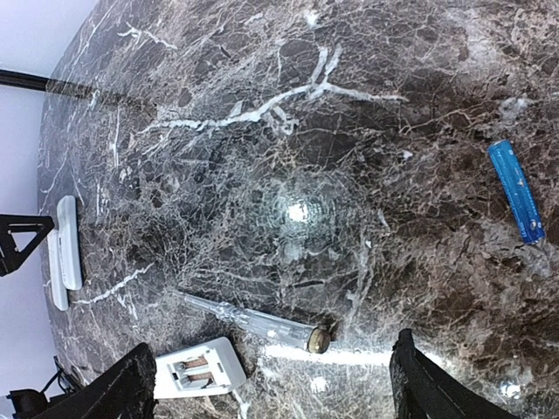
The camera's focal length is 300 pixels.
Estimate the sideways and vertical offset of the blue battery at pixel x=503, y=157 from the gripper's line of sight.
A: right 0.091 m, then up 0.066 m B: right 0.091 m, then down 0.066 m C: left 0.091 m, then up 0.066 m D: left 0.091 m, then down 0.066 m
A
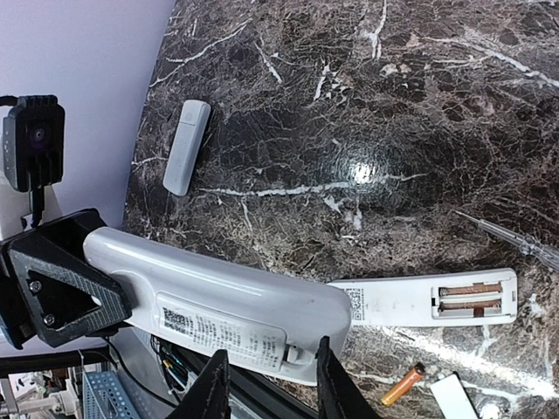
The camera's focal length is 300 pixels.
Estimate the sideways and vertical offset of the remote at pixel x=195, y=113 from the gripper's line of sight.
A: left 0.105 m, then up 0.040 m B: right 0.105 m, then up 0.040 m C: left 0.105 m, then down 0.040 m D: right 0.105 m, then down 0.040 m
A
